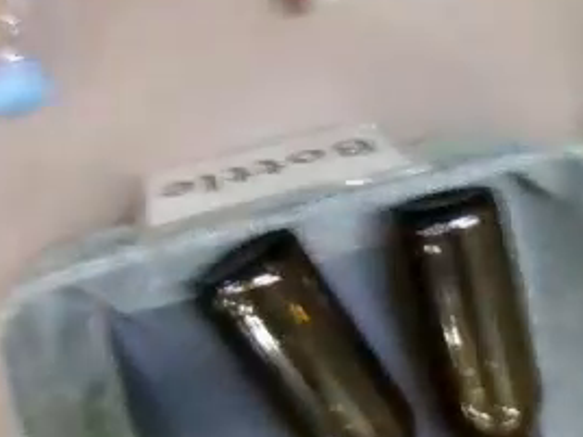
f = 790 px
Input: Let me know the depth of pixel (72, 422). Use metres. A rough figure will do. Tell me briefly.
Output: In camera coordinates, pixel (72, 422) has a depth of 0.33 m.
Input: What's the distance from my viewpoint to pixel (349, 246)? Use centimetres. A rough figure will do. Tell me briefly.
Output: The z-distance from the camera to pixel (349, 246) is 39 cm.
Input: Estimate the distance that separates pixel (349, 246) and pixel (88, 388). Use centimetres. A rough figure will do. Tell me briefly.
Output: Measured in 3D, the distance from pixel (349, 246) to pixel (88, 388) is 14 cm.
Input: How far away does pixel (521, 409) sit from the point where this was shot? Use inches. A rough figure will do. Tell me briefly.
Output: Pixel (521, 409) has a depth from the camera of 14 in.
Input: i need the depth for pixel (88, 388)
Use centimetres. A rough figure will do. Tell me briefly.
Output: In this image, the depth of pixel (88, 388) is roughly 35 cm.
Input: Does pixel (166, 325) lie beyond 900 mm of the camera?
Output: nope
